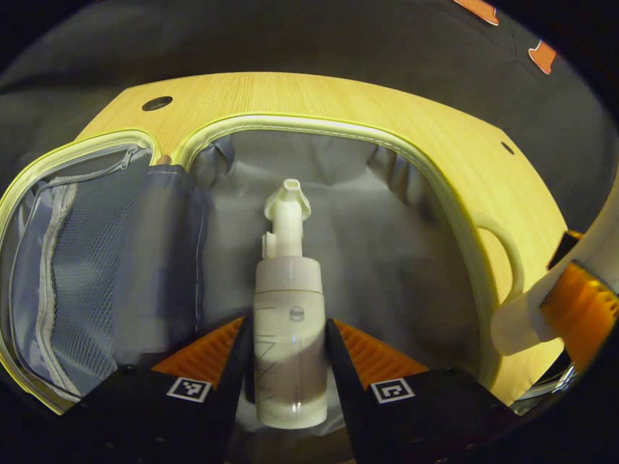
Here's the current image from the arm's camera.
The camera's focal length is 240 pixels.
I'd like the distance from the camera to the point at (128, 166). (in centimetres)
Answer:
15.9 centimetres
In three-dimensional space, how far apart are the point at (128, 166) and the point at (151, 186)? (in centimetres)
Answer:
8.8 centimetres
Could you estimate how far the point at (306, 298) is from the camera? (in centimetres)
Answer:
13.1 centimetres
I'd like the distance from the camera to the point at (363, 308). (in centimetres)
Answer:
17.0 centimetres
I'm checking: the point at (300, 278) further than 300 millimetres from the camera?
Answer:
no
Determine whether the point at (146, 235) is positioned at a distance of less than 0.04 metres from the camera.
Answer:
no
